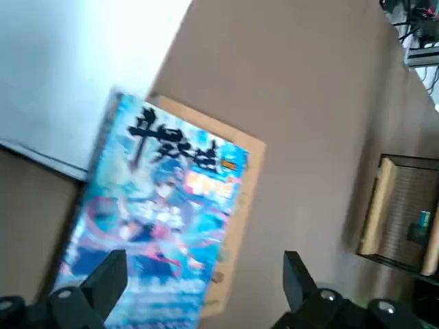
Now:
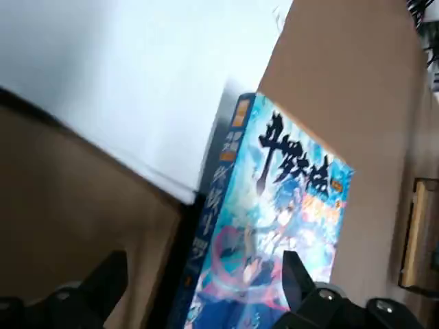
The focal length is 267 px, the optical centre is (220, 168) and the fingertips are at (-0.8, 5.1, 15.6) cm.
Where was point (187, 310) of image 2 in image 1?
[63, 256]
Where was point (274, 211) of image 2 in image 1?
[151, 185]
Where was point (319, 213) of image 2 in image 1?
[206, 187]
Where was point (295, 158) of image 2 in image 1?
[175, 143]
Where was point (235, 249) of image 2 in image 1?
[109, 214]
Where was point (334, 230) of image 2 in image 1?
[227, 201]
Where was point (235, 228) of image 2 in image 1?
[107, 198]
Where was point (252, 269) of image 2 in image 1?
[130, 229]
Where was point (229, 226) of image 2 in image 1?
[100, 196]
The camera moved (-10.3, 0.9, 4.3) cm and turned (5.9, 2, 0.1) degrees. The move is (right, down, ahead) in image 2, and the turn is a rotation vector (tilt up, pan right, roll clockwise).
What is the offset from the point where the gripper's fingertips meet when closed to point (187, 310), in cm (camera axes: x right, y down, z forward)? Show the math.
Same point in image 1: (63, 256)
Lens distortion: small
Corrected for the turn = (63, 256) rotated by (-5.9, -2, -0.1) degrees = (43, 290)
Disparity in x = 43 - 187 = -144 px
Pixels from centre = 43 - 220 = -177 px
Depth = (focal length * move right - pixels from centre * move ahead) / disparity = (267 * (-10.3) - (-177) * 4.3) / (-144) = (-2750.1 - (-761.1)) / (-144) = -1989 / (-144) = 13.8 cm
Right of the camera = (x - centre x) * depth / focal length = (187 - 220) * 13.8 / 267 = -1.7 cm
Down from the camera = (y - centre y) * depth / focal length = (310 - 168) * 13.8 / 267 = 7.3 cm
Offset = (right, down, depth) - fingertips = (-1.7, 7.3, 13.8) - (-0.8, 5.1, 15.6) = (-0.9, 2.2, -1.8) cm
Between the fingers? no
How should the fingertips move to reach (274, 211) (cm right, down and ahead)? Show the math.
Same point in image 1: (151, 185)
Lens distortion: small
Corrected for the turn = (151, 185) rotated by (-5.9, -2, -0.1) degrees = (140, 213)
Disparity in x = 140 - 274 = -134 px
Pixels from centre = 140 - 220 = -80 px
Depth = (focal length * move right - pixels from centre * move ahead) / disparity = (267 * (-10.3) - (-80) * 4.3) / (-134) = (-2750.1 - (-344)) / (-134) = -2406.1 / (-134) = 18.0 cm
Right of the camera = (x - centre x) * depth / focal length = (274 - 220) * 18.0 / 267 = 3.6 cm
Down from the camera = (y - centre y) * depth / focal length = (211 - 168) * 18.0 / 267 = 2.9 cm
Offset = (right, down, depth) - fingertips = (3.6, 2.9, 18.0) - (-0.8, 5.1, 15.6) = (4.4, -2.2, 2.4) cm
Between the fingers? no
